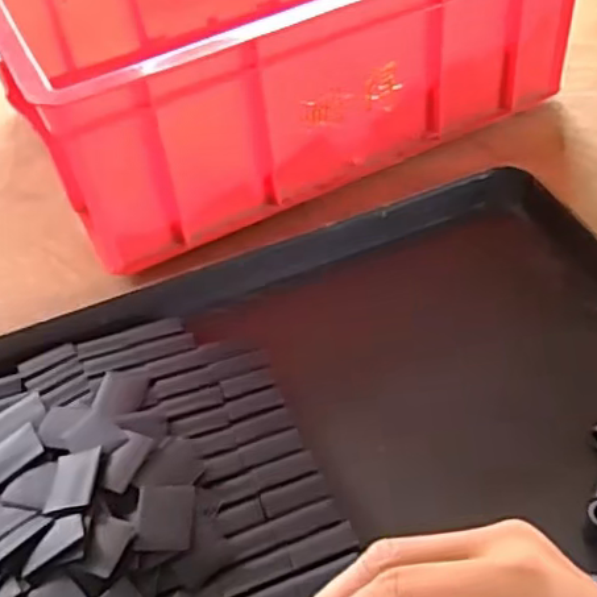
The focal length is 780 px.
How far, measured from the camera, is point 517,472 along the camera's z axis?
1.398 ft

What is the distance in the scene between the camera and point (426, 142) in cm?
58.4

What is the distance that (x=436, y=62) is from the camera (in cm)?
53.7

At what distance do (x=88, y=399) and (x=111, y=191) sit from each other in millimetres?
127

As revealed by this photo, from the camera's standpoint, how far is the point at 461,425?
45.1 centimetres

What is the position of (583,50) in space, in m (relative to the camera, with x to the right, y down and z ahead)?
(0.255, -0.222, 0.675)

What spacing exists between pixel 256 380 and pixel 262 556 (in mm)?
103

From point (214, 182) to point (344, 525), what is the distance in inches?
9.45

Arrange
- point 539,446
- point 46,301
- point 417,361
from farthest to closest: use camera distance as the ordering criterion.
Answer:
1. point 46,301
2. point 417,361
3. point 539,446

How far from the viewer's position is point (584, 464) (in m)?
0.411

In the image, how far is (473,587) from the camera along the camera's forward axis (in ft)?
0.832

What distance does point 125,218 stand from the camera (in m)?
0.502

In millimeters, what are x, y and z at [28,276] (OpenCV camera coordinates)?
(-190, -17, 556)

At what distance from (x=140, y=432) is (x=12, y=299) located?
0.182 m

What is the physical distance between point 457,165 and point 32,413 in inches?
13.56

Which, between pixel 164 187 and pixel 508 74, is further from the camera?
pixel 508 74

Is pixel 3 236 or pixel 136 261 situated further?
pixel 3 236

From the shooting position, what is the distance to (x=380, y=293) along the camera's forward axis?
0.517 meters

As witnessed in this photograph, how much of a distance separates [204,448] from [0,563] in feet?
0.353

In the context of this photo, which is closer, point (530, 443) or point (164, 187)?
point (530, 443)

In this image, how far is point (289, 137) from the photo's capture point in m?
0.519

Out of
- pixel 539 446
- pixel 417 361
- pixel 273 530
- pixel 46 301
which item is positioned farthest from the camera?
pixel 46 301

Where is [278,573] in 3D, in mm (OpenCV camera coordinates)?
(-9, 128, 375)
